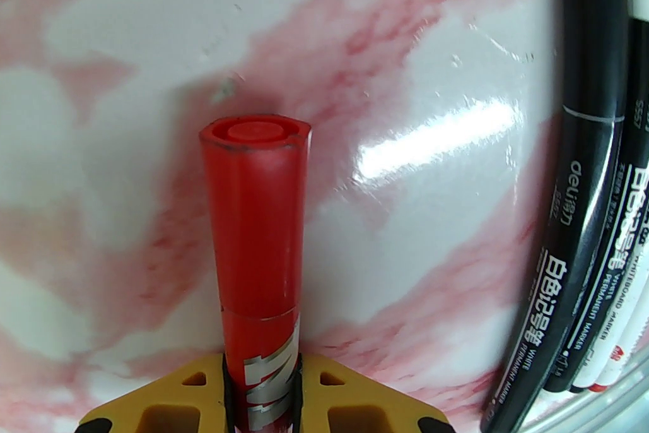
If rows were numbered upward starting from the bottom edge, which of the red-capped pen located at (256, 242) or the white-barrelled plastic marker located at (264, 430) would be in a lower-numbered row?
A. the white-barrelled plastic marker B. the red-capped pen
Answer:
A
If you slide a sheet of paper up over the printed photo from its bottom edge, which of the white-barrelled plastic marker located at (264, 430) or the red-capped pen located at (256, 242) gets hidden first?
A. the red-capped pen B. the white-barrelled plastic marker
Answer:
B
